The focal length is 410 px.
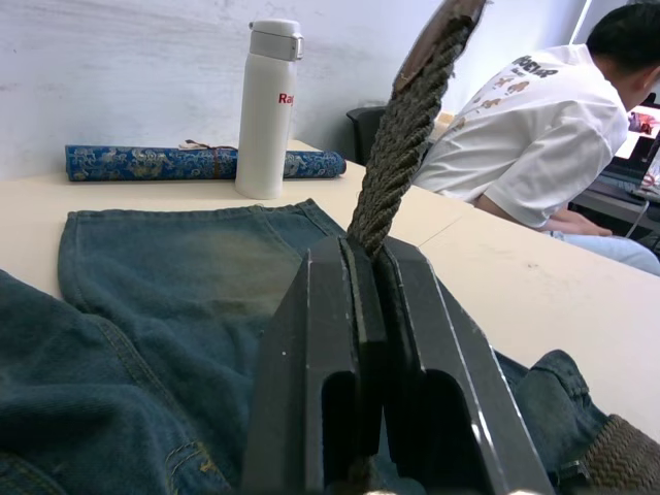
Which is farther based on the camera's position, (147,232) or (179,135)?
(179,135)

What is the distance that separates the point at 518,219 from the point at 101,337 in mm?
824

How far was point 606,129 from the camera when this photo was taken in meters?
0.832

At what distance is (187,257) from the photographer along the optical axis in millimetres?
374

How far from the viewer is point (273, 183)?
54.0 centimetres

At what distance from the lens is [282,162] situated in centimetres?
54.1

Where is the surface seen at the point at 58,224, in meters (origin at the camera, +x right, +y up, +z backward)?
(-0.266, 0.022, -0.393)

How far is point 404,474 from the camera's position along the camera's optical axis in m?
0.066

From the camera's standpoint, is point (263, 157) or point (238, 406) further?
point (263, 157)

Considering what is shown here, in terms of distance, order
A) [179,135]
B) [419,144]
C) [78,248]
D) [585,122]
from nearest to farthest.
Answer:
[419,144]
[78,248]
[179,135]
[585,122]

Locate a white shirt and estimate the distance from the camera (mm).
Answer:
[536,135], 868 mm

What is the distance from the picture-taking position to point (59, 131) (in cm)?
48.6

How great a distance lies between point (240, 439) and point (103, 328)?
0.115 meters

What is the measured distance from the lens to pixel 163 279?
33.4 cm

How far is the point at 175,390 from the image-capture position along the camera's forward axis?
0.227 meters

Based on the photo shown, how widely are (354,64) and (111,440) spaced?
88.9 cm

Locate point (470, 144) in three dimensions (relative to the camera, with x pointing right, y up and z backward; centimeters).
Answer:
(32.1, 23.1, -91.1)

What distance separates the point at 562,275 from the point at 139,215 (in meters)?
0.501
